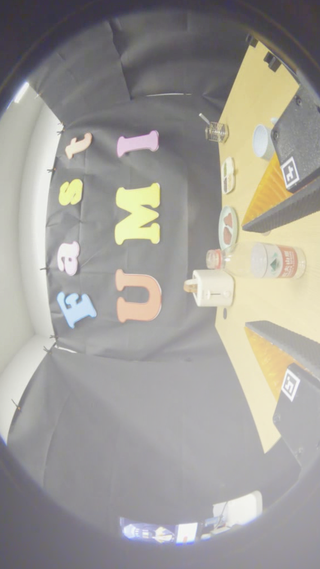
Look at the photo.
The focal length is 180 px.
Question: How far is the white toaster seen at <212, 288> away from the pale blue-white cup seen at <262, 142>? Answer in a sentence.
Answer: As the crow flies, the white toaster seen at <212, 288> to the pale blue-white cup seen at <262, 142> is 0.558 m.

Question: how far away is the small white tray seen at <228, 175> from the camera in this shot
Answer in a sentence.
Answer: Relative to the camera, the small white tray seen at <228, 175> sits at a depth of 0.612 m.

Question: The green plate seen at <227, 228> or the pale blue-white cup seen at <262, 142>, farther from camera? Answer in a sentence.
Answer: Of the green plate seen at <227, 228> and the pale blue-white cup seen at <262, 142>, the one sitting further away is the green plate.

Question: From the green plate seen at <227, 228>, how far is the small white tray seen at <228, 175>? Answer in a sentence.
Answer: Taking depth into account, the green plate seen at <227, 228> and the small white tray seen at <228, 175> are 0.239 m apart.

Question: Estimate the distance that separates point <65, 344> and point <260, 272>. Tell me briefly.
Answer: distance from point <65, 344> to point <260, 272> is roughly 1.512 m

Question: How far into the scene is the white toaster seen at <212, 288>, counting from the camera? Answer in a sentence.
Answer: The z-distance from the camera to the white toaster seen at <212, 288> is 0.679 m.

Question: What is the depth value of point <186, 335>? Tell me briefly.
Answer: Along the camera's viewing axis, point <186, 335> is 1.045 m out.

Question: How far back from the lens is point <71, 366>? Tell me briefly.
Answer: The depth of point <71, 366> is 1.018 m.

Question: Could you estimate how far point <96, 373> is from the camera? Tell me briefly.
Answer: The distance between the lens and point <96, 373> is 0.991 m.

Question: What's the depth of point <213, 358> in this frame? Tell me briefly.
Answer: The depth of point <213, 358> is 1.046 m.

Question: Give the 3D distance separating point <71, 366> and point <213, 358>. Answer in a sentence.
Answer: Measured point to point, point <71, 366> and point <213, 358> are 1.113 m apart.

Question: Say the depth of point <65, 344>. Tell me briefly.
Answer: Point <65, 344> is at a depth of 1.192 m.

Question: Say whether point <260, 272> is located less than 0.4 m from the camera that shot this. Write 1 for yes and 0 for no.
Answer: 1

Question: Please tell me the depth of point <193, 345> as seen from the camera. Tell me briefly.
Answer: The z-distance from the camera to point <193, 345> is 1.041 m.

